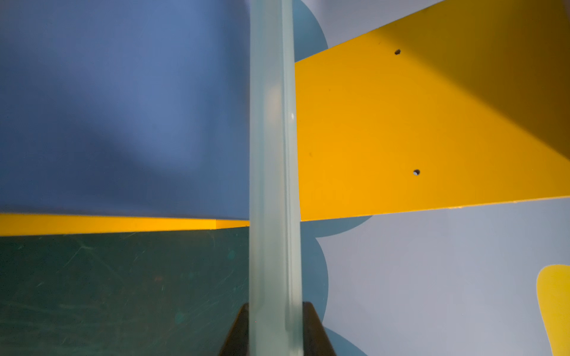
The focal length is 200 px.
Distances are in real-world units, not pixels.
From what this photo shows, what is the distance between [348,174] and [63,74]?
0.22 m

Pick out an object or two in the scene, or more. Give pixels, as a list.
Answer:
- case (273, 154)

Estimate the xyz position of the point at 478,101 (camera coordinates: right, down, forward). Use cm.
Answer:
(18.1, -7.9, 18.4)

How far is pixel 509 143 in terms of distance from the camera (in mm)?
173

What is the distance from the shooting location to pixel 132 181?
0.07 metres

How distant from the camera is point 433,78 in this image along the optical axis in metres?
0.20

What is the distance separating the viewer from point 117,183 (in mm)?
69

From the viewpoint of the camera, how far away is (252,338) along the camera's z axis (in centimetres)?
7.0

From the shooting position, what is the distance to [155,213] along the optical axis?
0.268ft

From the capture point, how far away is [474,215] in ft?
1.45

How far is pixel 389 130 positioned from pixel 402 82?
0.05 metres

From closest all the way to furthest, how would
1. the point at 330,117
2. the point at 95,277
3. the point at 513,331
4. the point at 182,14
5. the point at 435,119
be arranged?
the point at 182,14 → the point at 95,277 → the point at 435,119 → the point at 330,117 → the point at 513,331

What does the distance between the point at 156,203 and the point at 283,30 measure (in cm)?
8.6

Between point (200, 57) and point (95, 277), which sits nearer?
point (200, 57)

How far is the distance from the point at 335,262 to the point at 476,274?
296mm

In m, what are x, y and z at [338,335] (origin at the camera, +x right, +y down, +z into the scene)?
(0.149, 0.342, 0.514)

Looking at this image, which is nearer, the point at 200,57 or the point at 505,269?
the point at 200,57

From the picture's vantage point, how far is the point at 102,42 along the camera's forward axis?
2.69 inches
